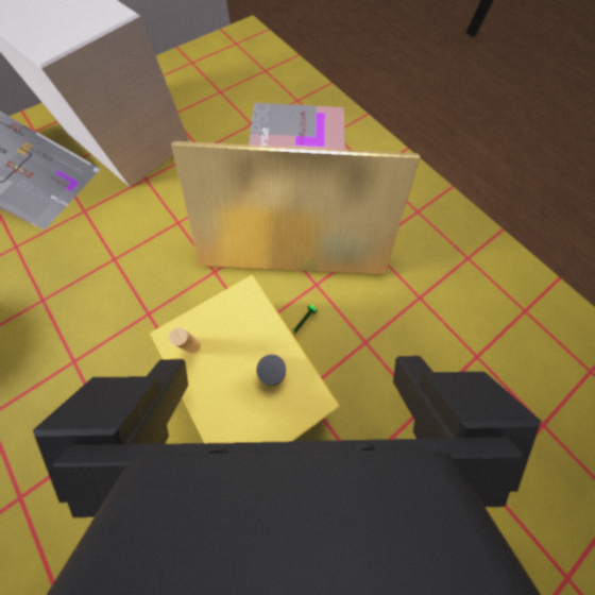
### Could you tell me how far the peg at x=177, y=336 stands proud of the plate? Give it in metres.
Approximately 0.02 m

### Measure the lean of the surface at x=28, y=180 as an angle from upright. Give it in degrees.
Approximately 72 degrees

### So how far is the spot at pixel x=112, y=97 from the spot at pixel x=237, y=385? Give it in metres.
Approximately 0.19 m

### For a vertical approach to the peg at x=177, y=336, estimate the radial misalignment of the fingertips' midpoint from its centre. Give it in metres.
Approximately 0.05 m

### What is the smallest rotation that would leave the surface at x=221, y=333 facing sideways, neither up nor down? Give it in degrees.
Approximately 90 degrees

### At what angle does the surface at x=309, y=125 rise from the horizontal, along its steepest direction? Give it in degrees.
Approximately 0 degrees

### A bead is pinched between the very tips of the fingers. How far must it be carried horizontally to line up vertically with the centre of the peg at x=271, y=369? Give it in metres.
Approximately 0.01 m

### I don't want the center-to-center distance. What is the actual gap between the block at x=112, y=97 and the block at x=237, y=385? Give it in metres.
Approximately 0.14 m

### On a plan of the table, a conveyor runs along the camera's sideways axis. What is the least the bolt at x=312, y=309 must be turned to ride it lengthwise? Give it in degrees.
Approximately 52 degrees

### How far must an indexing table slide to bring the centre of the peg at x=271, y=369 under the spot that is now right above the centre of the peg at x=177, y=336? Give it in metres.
Approximately 0.04 m

